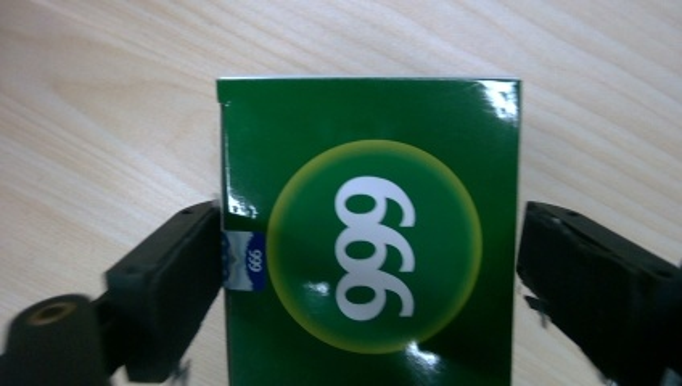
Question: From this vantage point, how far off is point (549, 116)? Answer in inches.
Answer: It's 6.3 inches away.

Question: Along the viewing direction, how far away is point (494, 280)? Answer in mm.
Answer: I'd say 82 millimetres.

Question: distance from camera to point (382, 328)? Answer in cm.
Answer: It's about 8.3 centimetres away.

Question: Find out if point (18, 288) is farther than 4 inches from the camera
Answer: yes

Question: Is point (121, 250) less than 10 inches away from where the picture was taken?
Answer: yes

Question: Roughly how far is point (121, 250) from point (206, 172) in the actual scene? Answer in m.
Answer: It's about 0.055 metres.

